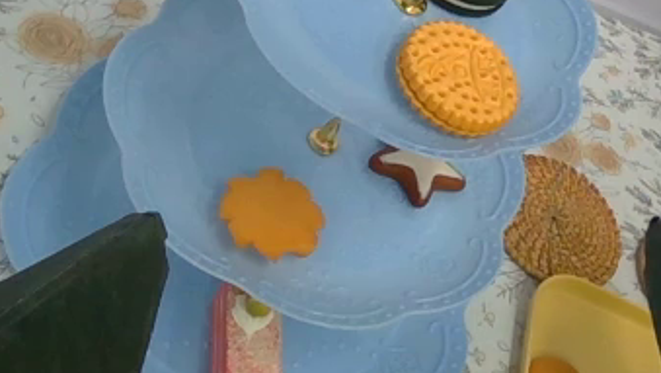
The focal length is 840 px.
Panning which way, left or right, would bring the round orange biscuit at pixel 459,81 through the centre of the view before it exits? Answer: Right
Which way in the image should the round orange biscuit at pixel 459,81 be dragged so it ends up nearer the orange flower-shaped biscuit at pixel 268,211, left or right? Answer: Left
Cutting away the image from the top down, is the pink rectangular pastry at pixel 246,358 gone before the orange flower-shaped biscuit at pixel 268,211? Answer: No
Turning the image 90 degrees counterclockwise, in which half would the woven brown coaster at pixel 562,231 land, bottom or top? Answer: Top
